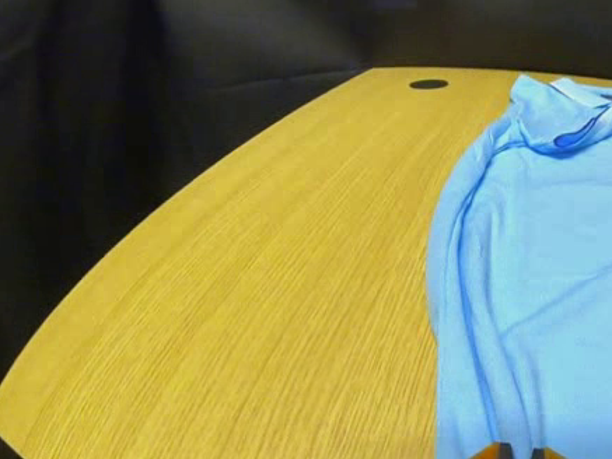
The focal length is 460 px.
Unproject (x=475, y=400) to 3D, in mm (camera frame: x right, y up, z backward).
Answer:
(62, -77, -154)

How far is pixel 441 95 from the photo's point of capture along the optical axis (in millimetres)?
521

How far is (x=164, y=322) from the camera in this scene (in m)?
0.249

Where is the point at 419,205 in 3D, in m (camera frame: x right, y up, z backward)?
(0.076, 0.019, -0.298)

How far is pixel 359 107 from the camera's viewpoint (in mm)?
519

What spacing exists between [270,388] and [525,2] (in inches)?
25.82

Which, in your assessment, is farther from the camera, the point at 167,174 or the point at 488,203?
the point at 167,174

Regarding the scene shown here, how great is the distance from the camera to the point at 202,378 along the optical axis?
0.678 feet

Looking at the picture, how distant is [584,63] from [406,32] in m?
0.285

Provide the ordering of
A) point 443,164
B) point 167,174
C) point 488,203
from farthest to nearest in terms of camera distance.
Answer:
point 167,174, point 443,164, point 488,203

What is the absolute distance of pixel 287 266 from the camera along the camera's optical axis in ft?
0.874

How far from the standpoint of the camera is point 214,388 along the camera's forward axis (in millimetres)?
200

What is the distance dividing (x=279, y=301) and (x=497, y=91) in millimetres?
441

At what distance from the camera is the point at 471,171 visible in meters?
0.312

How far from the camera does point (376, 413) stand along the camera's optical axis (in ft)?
0.547

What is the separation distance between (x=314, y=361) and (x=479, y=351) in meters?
0.076

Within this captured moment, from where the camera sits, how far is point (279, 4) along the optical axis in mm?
682

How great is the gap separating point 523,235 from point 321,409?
163mm

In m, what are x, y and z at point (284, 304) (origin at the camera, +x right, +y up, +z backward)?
(-0.012, -0.043, -0.238)

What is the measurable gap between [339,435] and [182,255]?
0.186m

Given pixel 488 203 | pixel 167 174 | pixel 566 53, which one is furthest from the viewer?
pixel 167 174

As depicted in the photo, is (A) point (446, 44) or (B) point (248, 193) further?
(A) point (446, 44)
